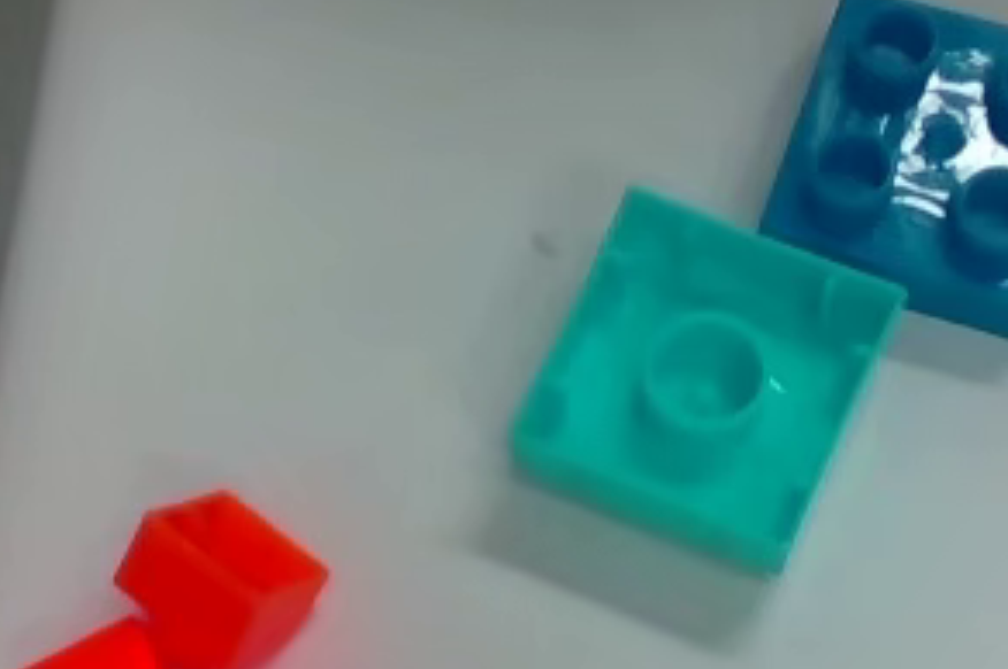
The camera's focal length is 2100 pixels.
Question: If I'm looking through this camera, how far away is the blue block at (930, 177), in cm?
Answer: Around 22.5 cm.

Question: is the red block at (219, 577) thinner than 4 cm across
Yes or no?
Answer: Yes.

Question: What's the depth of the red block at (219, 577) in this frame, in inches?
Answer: Its depth is about 8.4 in.

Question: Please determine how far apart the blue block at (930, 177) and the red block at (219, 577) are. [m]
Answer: Close to 0.087 m.

